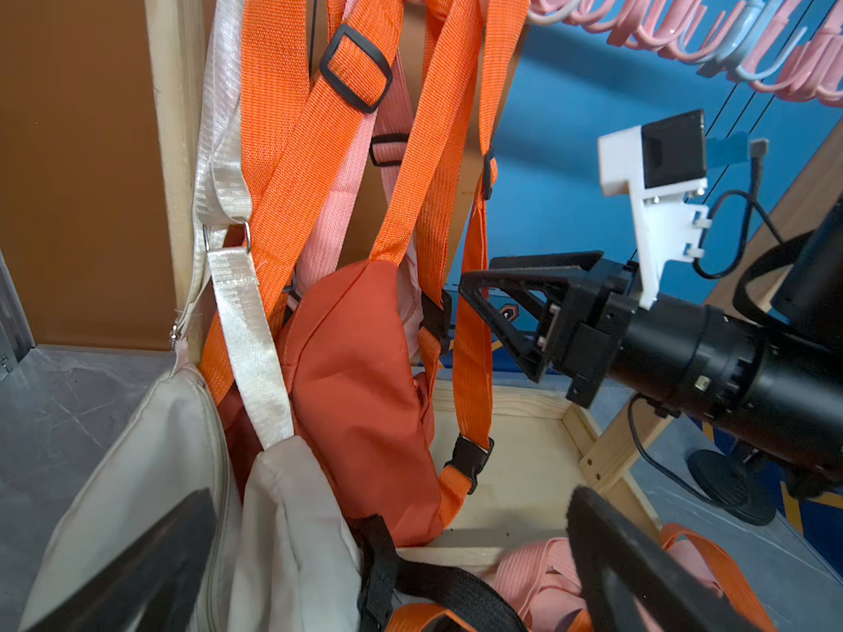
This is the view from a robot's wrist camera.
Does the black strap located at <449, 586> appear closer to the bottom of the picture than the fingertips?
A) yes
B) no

A) yes

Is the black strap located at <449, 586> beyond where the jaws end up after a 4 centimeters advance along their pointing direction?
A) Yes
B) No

A) Yes

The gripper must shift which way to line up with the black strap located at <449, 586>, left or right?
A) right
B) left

A) right

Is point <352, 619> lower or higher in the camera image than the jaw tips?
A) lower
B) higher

A) lower

